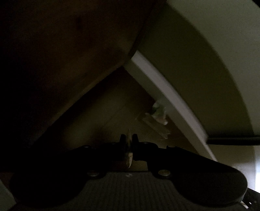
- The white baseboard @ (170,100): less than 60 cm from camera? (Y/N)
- Y
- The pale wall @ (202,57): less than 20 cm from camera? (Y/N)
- N
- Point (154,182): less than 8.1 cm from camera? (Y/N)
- Y
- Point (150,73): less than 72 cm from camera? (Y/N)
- Y
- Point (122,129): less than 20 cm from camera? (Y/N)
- N
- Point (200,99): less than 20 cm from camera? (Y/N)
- N
